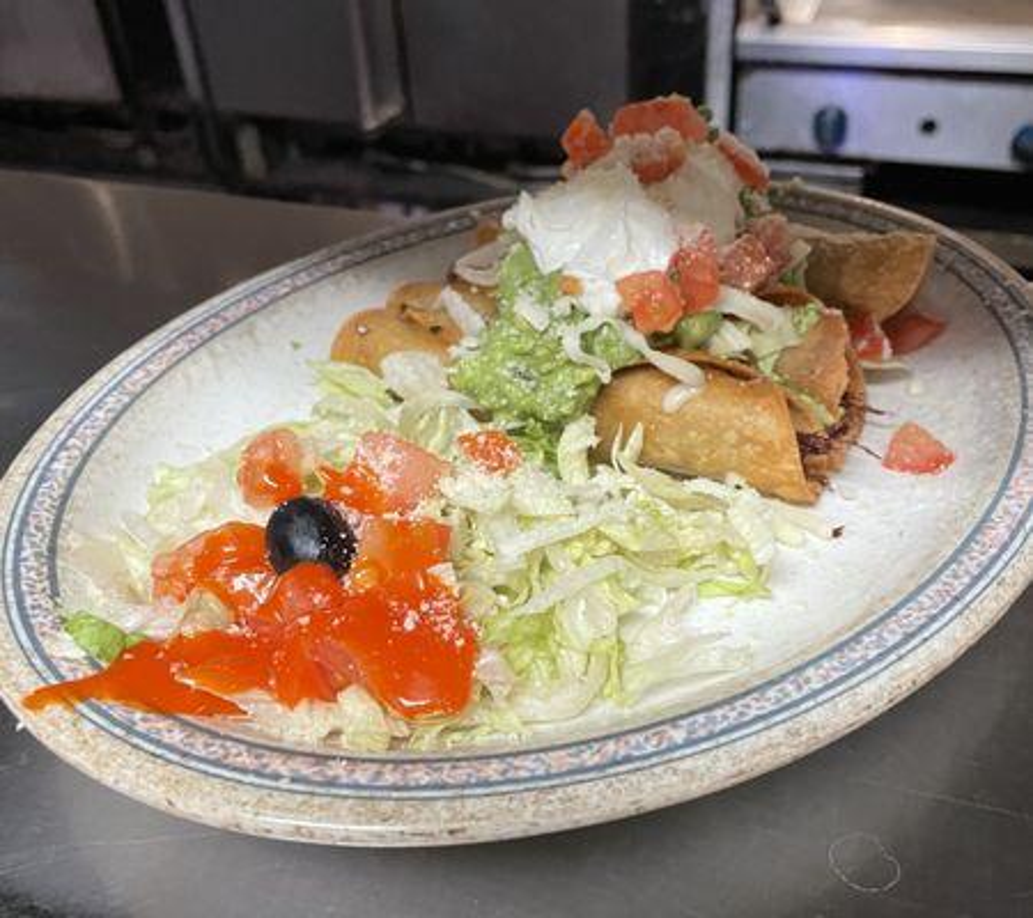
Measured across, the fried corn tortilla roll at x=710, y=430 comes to 3.1 centimetres.
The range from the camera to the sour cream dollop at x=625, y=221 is 48.7 centimetres.
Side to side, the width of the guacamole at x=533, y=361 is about 5.1 centimetres.
